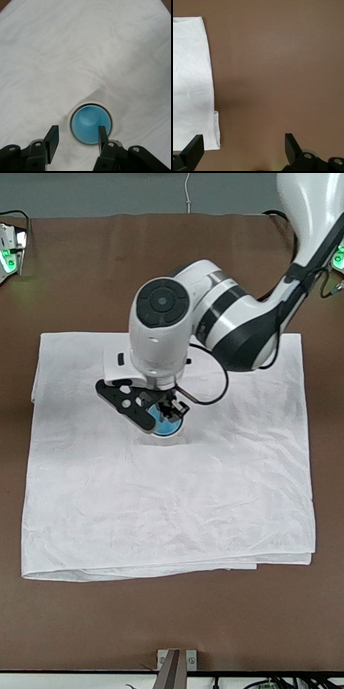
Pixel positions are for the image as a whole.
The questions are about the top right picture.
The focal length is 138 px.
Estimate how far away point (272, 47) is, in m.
0.586
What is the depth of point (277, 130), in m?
0.642
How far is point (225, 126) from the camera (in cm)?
64.9
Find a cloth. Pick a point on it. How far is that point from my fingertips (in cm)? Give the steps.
Where the fingertips would meet: pixel (244, 136), depth ≈ 16.4 cm
Cloth: pixel (174, 71), depth ≈ 60.8 cm
Ahead = object depth − fingertip depth = 60.8 − 16.4 = 44.4 cm
Right of the fingertips ≈ -34.1 cm
Down from the fingertips ≈ -12.5 cm
Distance = √(ahead² + right² + down²) = √(44.4² + (-34.1)² + (-12.5)²) = 57.4 cm
